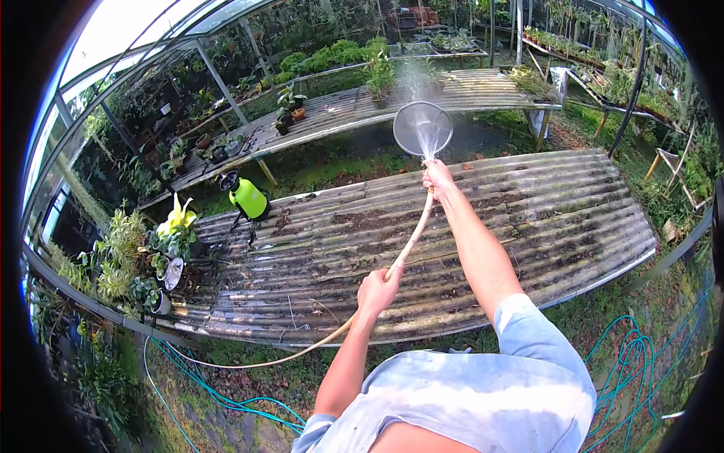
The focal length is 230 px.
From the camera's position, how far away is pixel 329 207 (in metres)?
1.372

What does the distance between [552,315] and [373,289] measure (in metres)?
1.490

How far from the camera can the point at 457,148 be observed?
6.631 ft

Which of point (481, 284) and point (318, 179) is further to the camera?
point (318, 179)

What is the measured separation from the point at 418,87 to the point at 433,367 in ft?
6.294

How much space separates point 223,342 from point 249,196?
121.5 cm

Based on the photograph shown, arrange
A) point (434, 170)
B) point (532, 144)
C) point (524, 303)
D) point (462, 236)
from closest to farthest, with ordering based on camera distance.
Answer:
point (524, 303), point (462, 236), point (434, 170), point (532, 144)

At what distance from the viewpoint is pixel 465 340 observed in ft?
4.210

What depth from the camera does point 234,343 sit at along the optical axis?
4.681ft

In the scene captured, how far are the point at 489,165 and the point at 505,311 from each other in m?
1.237

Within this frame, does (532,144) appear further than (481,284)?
Yes

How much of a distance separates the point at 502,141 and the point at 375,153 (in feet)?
4.453

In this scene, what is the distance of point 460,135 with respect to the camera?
2055mm

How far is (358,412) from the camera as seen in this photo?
0.244 m

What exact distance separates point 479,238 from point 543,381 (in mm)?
303

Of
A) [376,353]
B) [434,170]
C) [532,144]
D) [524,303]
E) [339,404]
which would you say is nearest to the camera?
[524,303]

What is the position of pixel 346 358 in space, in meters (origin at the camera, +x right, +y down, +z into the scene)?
(-0.057, 0.250, 0.408)

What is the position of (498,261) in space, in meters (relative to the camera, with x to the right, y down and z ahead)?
(0.226, 0.054, 0.382)

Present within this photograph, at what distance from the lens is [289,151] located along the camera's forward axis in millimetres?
2546

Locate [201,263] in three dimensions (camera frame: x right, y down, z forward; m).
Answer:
(-1.253, 0.225, 1.314)

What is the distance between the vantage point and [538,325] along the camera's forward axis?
24.3 centimetres

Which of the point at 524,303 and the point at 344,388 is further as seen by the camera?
the point at 344,388

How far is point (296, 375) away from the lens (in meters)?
1.303
